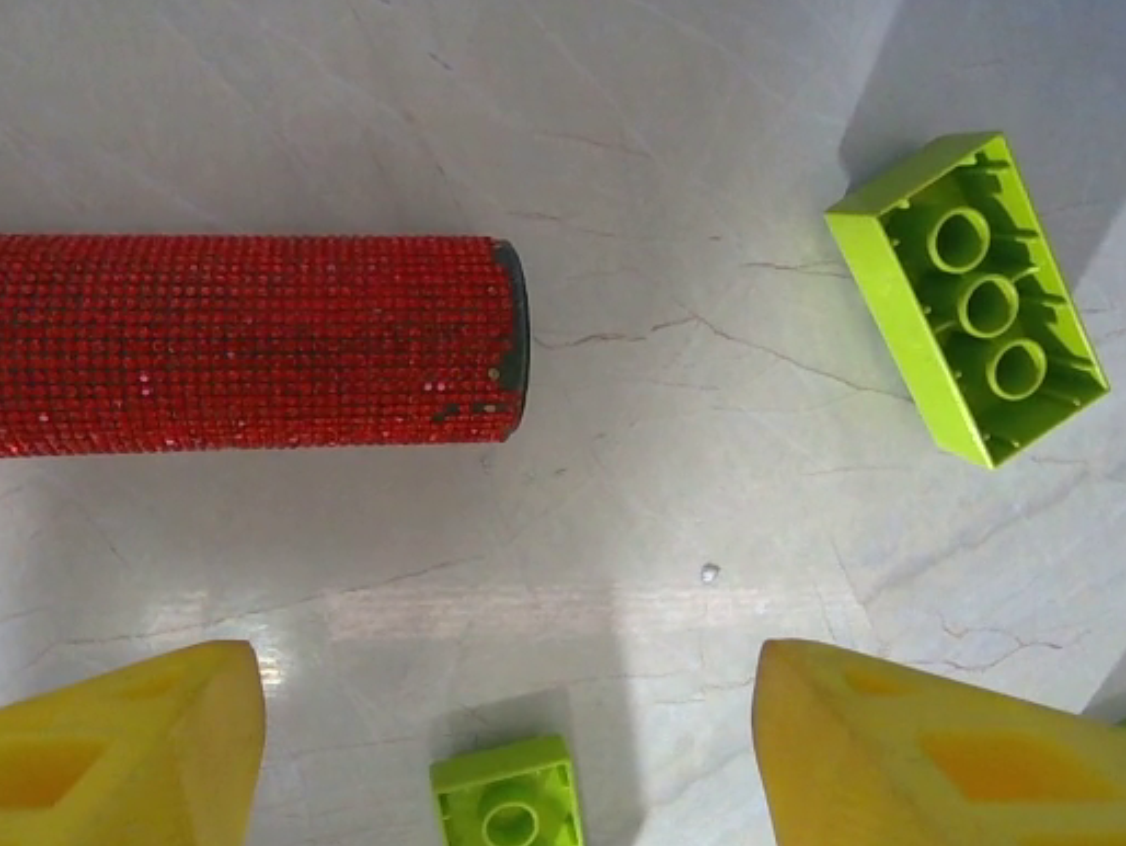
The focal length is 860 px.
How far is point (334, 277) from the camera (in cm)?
14.3
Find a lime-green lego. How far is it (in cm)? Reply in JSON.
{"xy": [943, 244], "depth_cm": 17.9}
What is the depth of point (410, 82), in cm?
16.9
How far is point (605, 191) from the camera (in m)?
0.180
